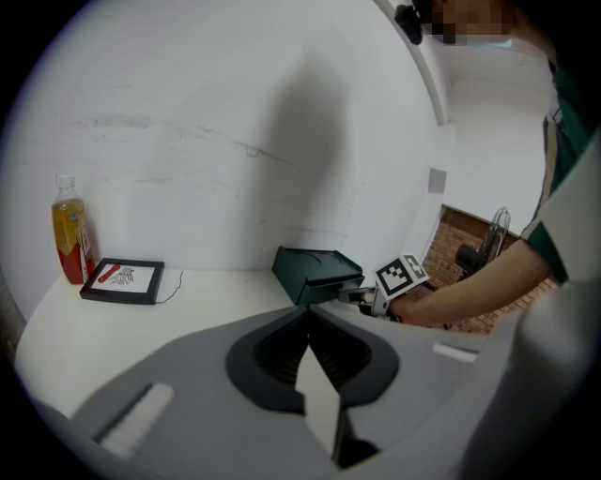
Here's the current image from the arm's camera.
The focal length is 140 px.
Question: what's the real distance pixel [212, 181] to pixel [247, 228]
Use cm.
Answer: 12.5 cm

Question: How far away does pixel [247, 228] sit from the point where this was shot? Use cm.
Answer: 31.2 cm

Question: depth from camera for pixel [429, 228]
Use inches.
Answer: 37.4 in

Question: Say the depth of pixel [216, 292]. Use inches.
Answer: 9.9 in

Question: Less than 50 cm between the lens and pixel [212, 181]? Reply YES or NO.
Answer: YES

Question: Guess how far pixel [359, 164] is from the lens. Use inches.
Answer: 16.5 in

